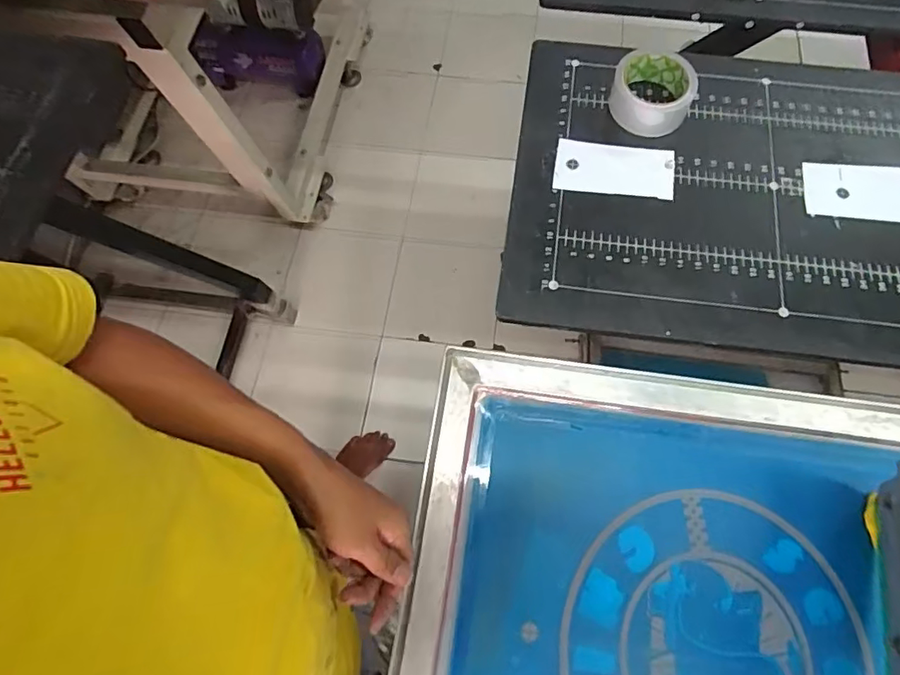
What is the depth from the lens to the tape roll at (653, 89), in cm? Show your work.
Opposite edges: (608, 95), (697, 95)
Physical span across the view ≈ 10.9 cm
Apparent span = 697 - 608 = 89 px
Focal length ≈ 520 px
Distance from the camera = focal length × physical span / apparent span = 520 × 10.9 / 89 = 63.7 cm
